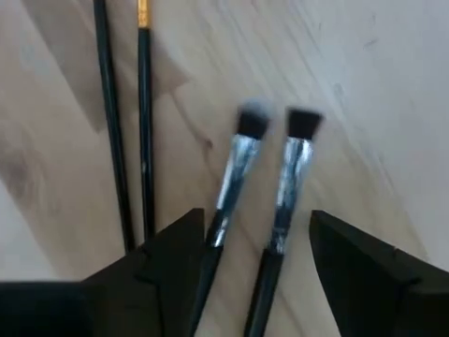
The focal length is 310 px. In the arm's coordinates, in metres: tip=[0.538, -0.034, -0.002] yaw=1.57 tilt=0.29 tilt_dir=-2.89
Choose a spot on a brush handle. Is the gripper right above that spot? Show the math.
Brush handle: pixel (269, 268)
Spot straight below the gripper: (258, 219)
Offset right in the picture ≈ 0.005 m
Offset up in the picture ≈ -0.018 m
Picture right, in the arm's axes = (cos(yaw), sin(yaw)) = (cos(1.57), sin(1.57)) = (0.001, 1.000)
Picture up, in the arm's axes = (-sin(yaw), cos(yaw)) = (-1.000, 0.001)
Move = offset right × picture right + offset up × picture up = 0.005 × (0.001, 1.000) + (-0.018) × (-1.000, 0.001) = (0.018, 0.005) m
New position = tip + move = (0.538, -0.034) + (0.018, 0.005) = (0.556, -0.029) m
Length of the move = √(0.018² + 0.005²) = 0.019 m
Lined up (within 0.02 m)? 0.019 < 0.02, so yes
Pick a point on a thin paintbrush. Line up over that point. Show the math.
Thin paintbrush: pixel (105, 57)
Spot straight below the gripper: (258, 219)
Offset right in the picture ≈ -0.055 m
Offset up in the picture ≈ 0.059 m
Picture right, in the arm's axes = (cos(yaw), sin(yaw)) = (cos(1.57), sin(1.57)) = (0.001, 1.000)
Picture up, in the arm's axes = (-sin(yaw), cos(yaw)) = (-1.000, 0.001)
Move = offset right × picture right + offset up × picture up = -0.055 × (0.001, 1.000) + 0.059 × (-1.000, 0.001) = (-0.059, -0.055) m
New position = tip + move = (0.538, -0.034) + (-0.059, -0.055) = (0.479, -0.089) m
Length of the move = √((-0.059)² + (-0.055)²) = 0.081 m
Already lined up (within 0.02 m)? 0.081 ≥ 0.02, so no
